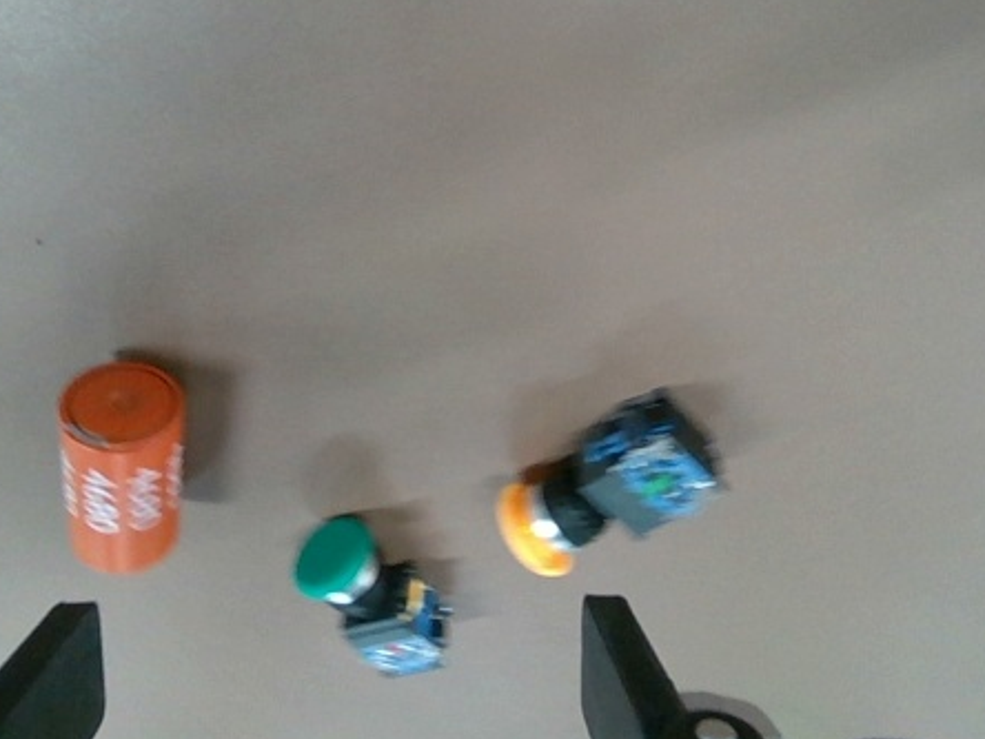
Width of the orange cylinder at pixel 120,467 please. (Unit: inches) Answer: 1.7 inches
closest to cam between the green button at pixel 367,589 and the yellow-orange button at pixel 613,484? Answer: The yellow-orange button
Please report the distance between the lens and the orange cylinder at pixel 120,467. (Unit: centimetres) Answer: 31.5 centimetres
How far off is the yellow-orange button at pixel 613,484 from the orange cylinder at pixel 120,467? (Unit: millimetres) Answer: 178 millimetres
